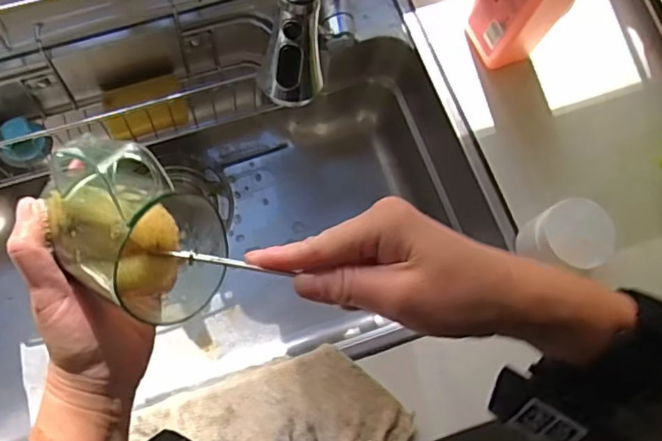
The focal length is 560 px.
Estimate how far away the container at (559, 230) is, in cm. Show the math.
Opposite edges: (515, 239), (616, 238)
Real size ~ 11.9 cm
Size in pixels = sqrt((616 - 515)**2 + (239 - 238)**2) = 101 px
Depth = focal length * real size / size in pixels = 560 * 11.9 / 101 = 66.0 cm
